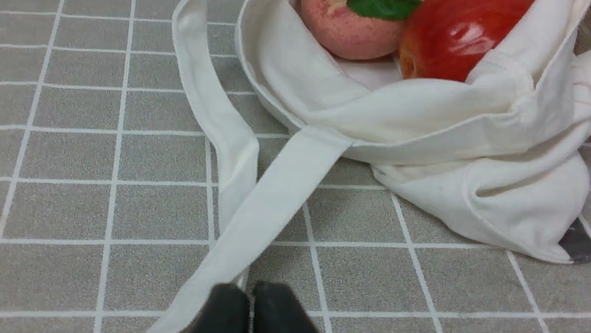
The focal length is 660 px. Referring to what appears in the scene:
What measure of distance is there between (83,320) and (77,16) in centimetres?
23.7

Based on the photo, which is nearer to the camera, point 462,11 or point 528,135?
point 528,135

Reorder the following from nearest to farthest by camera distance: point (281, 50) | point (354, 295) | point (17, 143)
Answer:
point (354, 295)
point (17, 143)
point (281, 50)

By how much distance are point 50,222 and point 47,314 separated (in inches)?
1.99

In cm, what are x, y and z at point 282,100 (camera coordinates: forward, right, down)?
(35.7, -0.7, -3.6)

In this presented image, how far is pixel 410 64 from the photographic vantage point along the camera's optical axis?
371mm

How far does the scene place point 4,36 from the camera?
39.6 centimetres

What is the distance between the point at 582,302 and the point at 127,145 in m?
0.231

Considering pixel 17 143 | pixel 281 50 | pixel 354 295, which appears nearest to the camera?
pixel 354 295

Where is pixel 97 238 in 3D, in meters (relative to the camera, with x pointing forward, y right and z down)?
(0.293, -0.089, 0.032)

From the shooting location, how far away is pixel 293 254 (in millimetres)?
305

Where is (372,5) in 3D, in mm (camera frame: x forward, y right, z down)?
(376, 43, -90)

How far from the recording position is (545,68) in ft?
1.017

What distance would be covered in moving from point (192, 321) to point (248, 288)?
1.56 inches

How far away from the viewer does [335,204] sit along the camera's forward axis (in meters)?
0.334

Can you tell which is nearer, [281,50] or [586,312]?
[586,312]

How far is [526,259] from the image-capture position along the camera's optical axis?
1.074 feet

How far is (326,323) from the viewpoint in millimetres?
280

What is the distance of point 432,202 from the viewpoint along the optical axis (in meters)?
0.324

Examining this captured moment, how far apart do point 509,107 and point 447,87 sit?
28 millimetres

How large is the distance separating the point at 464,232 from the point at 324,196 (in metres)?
0.069

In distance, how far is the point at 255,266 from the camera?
0.296m

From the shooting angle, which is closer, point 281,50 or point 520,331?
point 520,331
